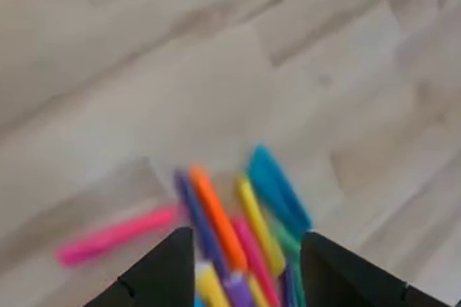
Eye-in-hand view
Is the separation between the pink marker @ (97, 243) and the tool tip below 4in? Answer: No.
The yellow marker @ (276, 262): nearer than 20in to the end effector's fingertips? Answer: Yes.
